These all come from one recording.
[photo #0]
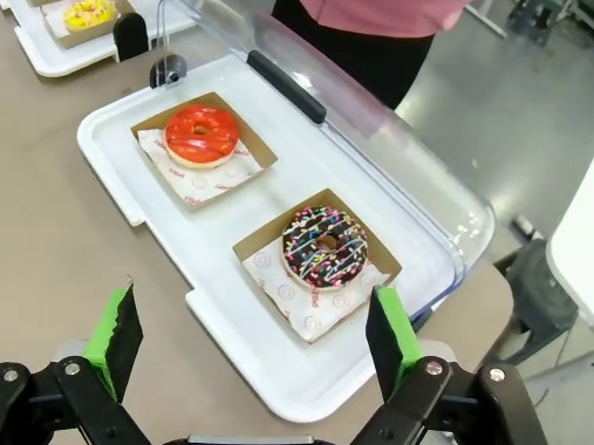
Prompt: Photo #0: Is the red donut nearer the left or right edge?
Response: left

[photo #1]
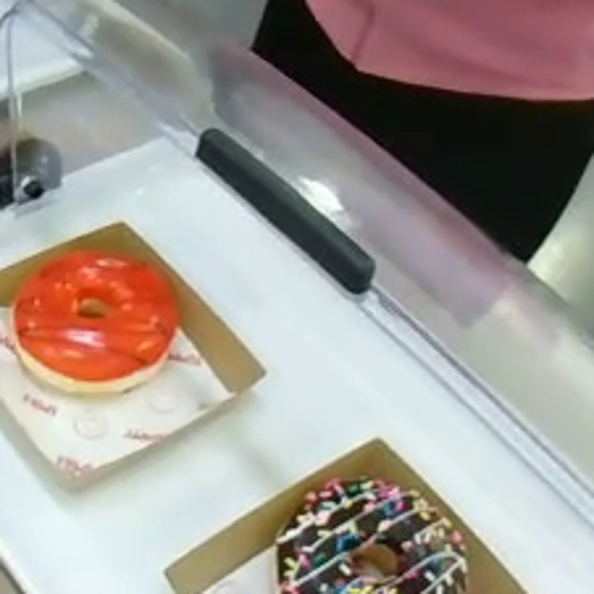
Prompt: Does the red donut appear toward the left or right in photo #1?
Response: left

